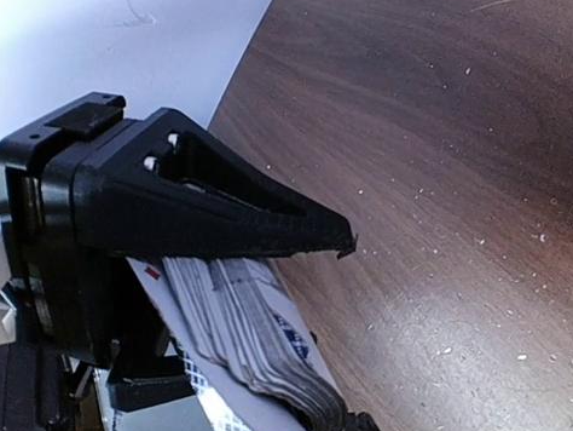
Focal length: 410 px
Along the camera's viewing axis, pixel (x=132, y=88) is 57.1 cm out.
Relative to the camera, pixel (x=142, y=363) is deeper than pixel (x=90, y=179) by 4.2 cm.
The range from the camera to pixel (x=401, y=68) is 31.3 cm.
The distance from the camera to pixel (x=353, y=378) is 29.0 cm.
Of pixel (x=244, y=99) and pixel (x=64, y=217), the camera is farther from pixel (x=244, y=99).
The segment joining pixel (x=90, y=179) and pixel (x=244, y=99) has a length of 45.2 cm.
